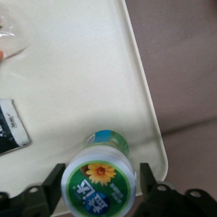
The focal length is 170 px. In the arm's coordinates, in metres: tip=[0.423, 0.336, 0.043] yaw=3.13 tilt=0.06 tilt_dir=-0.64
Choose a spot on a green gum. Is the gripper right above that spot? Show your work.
Green gum: pixel (98, 182)
Where the gripper would land: (104, 168)
Offset right in the picture ≈ 0.001 m
Offset up in the picture ≈ 0.005 m (measured in the arm's xy plane; from this camera angle, the point appears below the landing spot)
Picture right, in the arm's axes = (cos(yaw), sin(yaw)) = (cos(3.13), sin(3.13)) = (-1.000, 0.012)
Picture up, in the arm's axes = (-sin(yaw), cos(yaw)) = (-0.012, -1.000)
Move = offset right × picture right + offset up × picture up = 0.001 × (-1.000, 0.012) + 0.005 × (-0.012, -1.000) = (-0.001, -0.005) m
New position = tip + move = (0.423, 0.336) + (-0.001, -0.005) = (0.422, 0.331) m
Length of the move = √((-0.001)² + (-0.005)²) = 0.005 m
Lined up (within 0.02 m)? 0.005 < 0.02, so yes
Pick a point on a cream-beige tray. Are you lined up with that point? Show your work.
Cream-beige tray: pixel (81, 67)
Where the gripper would land: (104, 168)
Offset right in the picture ≈ -0.028 m
Offset up in the picture ≈ 0.096 m
Picture right, in the arm's axes = (cos(yaw), sin(yaw)) = (cos(3.13), sin(3.13)) = (-1.000, 0.012)
Picture up, in the arm's axes = (-sin(yaw), cos(yaw)) = (-0.012, -1.000)
Move = offset right × picture right + offset up × picture up = -0.028 × (-1.000, 0.012) + 0.096 × (-0.012, -1.000) = (0.027, -0.096) m
New position = tip + move = (0.423, 0.336) + (0.027, -0.096) = (0.450, 0.240) m
Length of the move = √(0.027² + (-0.096)²) = 0.100 m
Lined up (within 0.02 m)? 0.100 ≥ 0.02, so no
